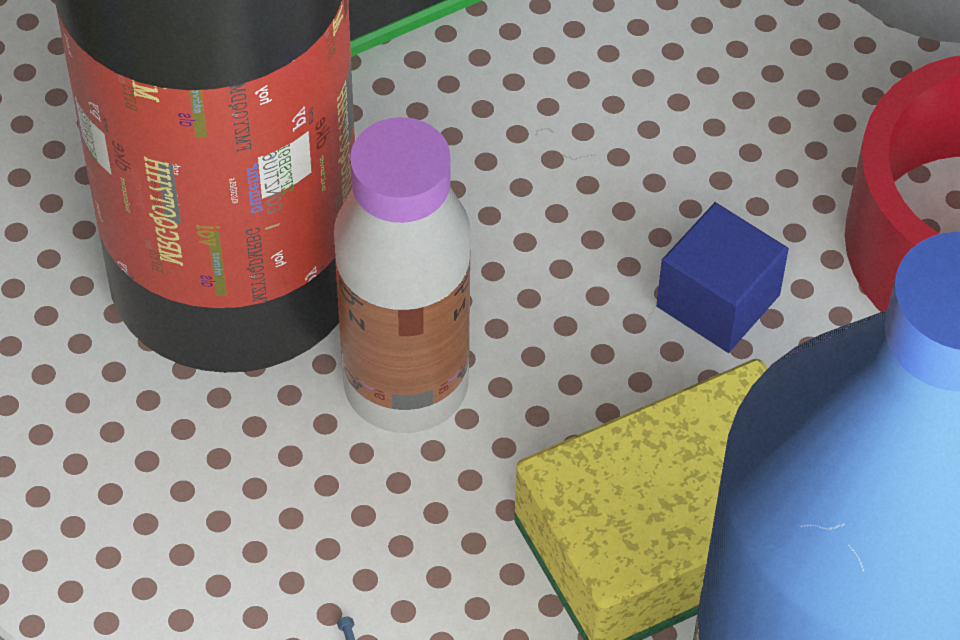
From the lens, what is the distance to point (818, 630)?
24.09 inches

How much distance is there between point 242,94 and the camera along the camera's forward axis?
791 mm

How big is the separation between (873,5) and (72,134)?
29.8 centimetres

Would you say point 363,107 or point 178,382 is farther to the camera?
point 363,107

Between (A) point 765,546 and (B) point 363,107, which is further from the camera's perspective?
(B) point 363,107

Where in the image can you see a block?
[721,277]

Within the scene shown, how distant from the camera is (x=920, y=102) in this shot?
3.046ft

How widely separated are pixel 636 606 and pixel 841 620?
236 millimetres

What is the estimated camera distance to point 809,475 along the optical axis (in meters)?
0.600

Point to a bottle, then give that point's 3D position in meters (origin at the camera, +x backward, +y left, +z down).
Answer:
(403, 279), at (-0.828, 0.023, -0.012)

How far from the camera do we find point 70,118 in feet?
3.196

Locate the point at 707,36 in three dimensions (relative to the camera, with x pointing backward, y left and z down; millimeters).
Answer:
(-998, -84, -105)

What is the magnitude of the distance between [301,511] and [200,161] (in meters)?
0.134

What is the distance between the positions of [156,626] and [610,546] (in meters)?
0.149

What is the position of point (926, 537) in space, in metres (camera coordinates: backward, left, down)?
(-0.590, -0.098, 0.047)

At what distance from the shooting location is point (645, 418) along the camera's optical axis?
0.863 metres

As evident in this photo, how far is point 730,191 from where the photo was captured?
3.147 ft

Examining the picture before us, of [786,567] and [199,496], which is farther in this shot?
[199,496]

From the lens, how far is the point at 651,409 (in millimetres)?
865
